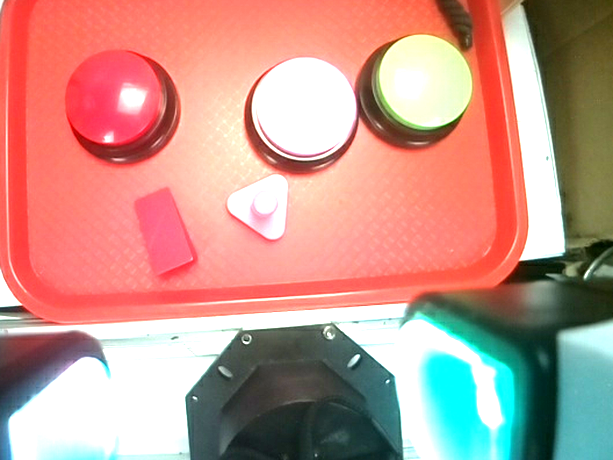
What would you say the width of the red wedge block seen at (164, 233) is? 3.3 cm
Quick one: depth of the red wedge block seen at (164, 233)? 29.0 cm
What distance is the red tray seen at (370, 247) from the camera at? 30.0 cm
